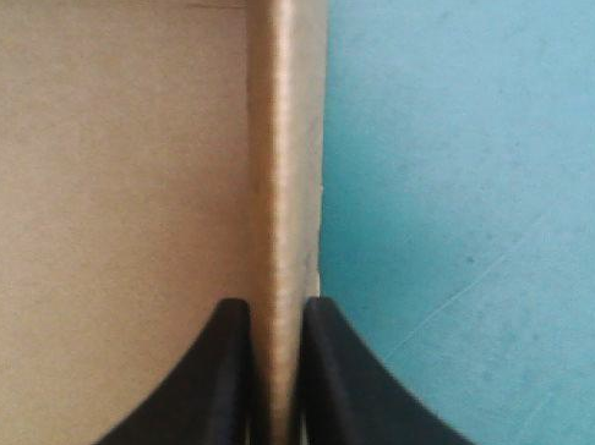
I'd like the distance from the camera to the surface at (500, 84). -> 18.9 cm
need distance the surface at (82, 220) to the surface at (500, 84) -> 13.8 cm
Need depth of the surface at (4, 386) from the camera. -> 20.5 cm
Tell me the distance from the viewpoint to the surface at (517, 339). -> 20.1 cm
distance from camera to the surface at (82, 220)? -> 19.3 cm
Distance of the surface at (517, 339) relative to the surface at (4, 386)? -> 17.0 cm
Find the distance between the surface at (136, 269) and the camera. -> 19.5 cm
